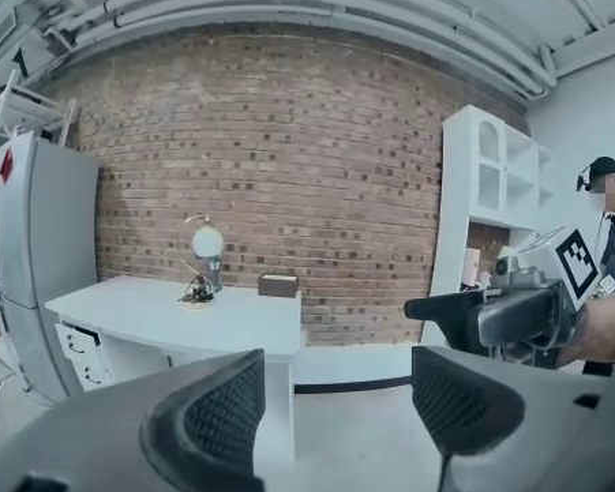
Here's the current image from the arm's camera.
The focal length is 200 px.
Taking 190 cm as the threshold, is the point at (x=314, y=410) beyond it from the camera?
No
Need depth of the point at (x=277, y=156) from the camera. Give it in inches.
44.2 in
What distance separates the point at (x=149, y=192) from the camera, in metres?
1.120 m
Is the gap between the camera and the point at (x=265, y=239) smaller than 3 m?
Yes
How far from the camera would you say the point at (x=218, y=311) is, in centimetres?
85.4 cm
